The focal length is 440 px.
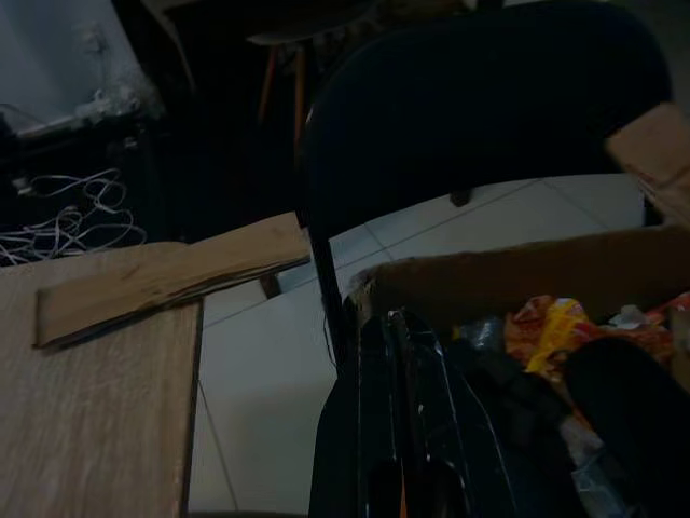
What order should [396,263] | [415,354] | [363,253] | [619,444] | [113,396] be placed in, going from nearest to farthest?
1. [415,354]
2. [113,396]
3. [619,444]
4. [396,263]
5. [363,253]

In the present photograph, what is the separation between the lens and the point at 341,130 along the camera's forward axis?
0.456 m

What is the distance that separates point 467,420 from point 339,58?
0.451m

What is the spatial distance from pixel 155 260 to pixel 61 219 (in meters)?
1.297

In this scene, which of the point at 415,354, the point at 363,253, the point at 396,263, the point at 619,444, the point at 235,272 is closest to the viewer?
the point at 415,354

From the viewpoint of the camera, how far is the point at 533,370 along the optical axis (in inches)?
16.60

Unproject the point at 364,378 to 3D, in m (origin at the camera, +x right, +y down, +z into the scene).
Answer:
(0.002, 0.021, 0.081)

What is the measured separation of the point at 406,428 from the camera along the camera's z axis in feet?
0.240

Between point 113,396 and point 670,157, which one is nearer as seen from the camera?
point 113,396

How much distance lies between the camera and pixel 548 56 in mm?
467

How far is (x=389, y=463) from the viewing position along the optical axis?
6.7 centimetres

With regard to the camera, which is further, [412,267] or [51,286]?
[412,267]

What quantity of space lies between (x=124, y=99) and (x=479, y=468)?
1657mm

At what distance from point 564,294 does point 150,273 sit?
43.5 centimetres

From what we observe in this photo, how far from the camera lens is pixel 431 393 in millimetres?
75

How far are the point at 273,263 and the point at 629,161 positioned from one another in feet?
0.733

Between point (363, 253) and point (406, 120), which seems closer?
point (406, 120)

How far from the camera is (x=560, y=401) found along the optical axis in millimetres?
425

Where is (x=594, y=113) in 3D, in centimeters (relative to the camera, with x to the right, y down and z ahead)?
(26.9, -16.4, 49.9)

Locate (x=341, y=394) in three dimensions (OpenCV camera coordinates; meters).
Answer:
(-0.002, 0.024, 0.079)

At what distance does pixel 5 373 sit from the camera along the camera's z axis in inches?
8.34

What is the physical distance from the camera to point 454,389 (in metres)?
0.077

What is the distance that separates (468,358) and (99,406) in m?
0.356
